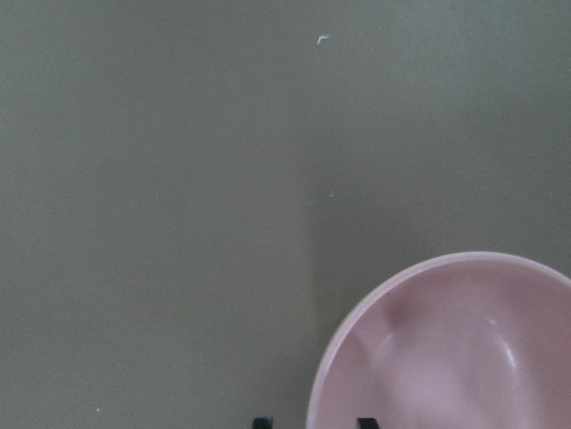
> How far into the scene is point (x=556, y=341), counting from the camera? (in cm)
Roughly 20.2 centimeters.
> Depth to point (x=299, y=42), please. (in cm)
Roughly 21.9 centimeters.
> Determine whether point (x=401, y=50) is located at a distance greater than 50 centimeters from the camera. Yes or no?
No.
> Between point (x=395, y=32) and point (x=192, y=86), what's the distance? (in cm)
Roughly 11.3 centimeters.
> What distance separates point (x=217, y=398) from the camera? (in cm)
Roughly 19.5 centimeters.
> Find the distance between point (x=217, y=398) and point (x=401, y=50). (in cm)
Roughly 20.1 centimeters.
